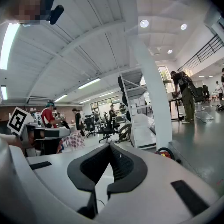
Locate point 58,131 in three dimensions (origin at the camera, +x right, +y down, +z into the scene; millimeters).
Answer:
(-143, 53, 145)

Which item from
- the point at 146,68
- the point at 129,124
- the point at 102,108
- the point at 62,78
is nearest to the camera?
the point at 146,68

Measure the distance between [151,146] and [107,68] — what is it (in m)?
3.021

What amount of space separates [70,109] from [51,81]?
10.245ft

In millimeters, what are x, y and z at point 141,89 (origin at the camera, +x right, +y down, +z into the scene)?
(676, -531, 1426)

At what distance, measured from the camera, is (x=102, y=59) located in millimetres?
1889

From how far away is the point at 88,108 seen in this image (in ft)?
16.813

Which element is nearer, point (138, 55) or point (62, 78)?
point (138, 55)

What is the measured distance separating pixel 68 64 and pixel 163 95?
2.680 m

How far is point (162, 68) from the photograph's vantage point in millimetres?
4687

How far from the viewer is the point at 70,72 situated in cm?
203.8

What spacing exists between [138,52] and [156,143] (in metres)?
1.868

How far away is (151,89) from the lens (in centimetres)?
97.9

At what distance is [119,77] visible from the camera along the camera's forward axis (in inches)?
52.41

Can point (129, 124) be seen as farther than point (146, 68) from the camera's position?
Yes

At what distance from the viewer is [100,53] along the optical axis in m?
1.590

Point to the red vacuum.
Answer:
[167, 153]

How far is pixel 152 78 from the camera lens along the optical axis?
948 mm
